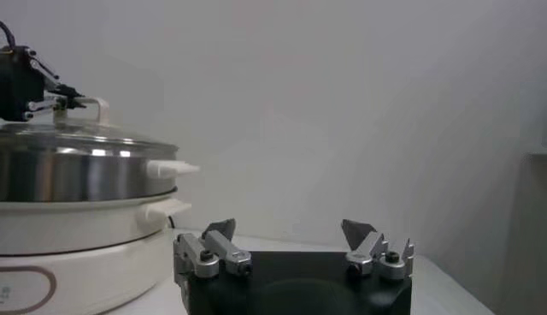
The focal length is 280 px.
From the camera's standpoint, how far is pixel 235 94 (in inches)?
28.99

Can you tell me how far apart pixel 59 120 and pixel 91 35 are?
0.51 m

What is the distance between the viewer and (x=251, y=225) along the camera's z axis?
743mm

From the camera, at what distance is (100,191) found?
0.34 m

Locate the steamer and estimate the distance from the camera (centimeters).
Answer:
(78, 181), 32.3 centimeters

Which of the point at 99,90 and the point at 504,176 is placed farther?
the point at 99,90

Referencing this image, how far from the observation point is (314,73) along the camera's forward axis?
0.71 metres

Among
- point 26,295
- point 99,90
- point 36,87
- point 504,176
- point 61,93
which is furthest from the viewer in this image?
point 99,90

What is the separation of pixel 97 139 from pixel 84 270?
0.16m

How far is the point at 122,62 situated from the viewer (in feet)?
2.51

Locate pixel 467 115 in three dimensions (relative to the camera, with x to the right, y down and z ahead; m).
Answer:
(0.472, -0.105, 0.685)

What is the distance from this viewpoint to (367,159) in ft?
2.33

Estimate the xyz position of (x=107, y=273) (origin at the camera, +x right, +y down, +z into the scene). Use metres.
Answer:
(-0.216, 0.146, 0.354)

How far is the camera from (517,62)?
2.203ft

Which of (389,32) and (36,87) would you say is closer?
(36,87)

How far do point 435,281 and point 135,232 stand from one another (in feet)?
1.81

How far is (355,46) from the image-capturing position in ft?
2.31

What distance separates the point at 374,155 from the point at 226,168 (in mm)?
384
